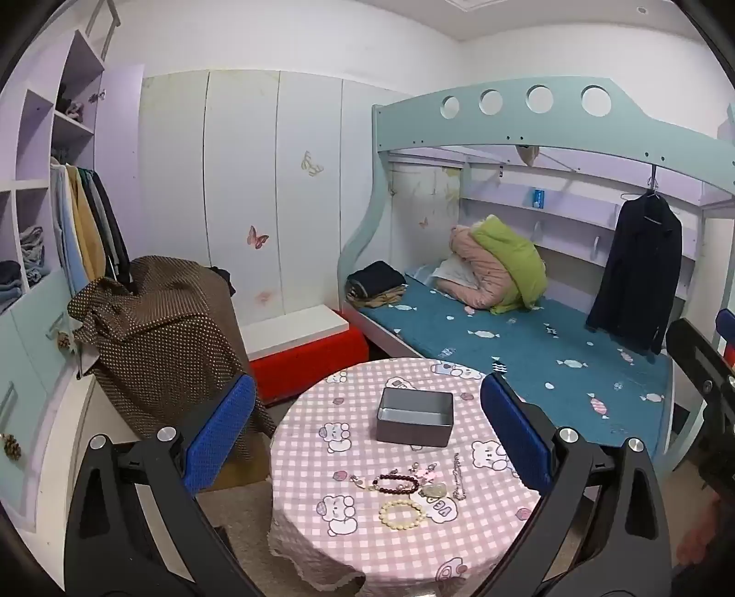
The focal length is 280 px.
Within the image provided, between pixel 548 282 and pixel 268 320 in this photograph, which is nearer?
pixel 268 320

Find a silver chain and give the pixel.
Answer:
[457,478]

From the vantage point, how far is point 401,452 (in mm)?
468

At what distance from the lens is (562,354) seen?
44.45 inches

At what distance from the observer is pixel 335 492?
0.387 meters

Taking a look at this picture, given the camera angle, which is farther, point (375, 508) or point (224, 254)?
point (224, 254)

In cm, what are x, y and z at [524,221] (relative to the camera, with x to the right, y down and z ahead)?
(112.4, -53.1, 175.6)

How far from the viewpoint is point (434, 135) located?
3.909 ft

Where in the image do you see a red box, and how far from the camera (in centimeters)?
(308,363), 141.3 centimeters

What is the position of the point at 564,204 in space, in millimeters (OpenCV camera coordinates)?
(1300, -606, 1469)

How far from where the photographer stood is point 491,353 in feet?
3.931

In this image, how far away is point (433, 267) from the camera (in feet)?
6.667

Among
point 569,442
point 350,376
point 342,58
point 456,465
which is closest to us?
point 569,442

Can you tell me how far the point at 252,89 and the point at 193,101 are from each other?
324 millimetres

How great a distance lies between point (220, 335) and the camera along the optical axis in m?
0.729

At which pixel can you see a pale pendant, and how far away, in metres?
(434,491), 0.378 metres

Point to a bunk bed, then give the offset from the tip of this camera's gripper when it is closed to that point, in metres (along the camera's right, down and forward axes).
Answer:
(528,340), offset (0.825, 0.194, 1.144)

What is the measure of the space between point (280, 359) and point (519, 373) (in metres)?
1.106

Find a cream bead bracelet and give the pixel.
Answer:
(402,513)

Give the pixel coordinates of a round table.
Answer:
(368, 545)

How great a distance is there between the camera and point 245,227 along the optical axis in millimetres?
1362

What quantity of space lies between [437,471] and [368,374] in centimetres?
31.6

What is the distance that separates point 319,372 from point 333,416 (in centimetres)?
93.8
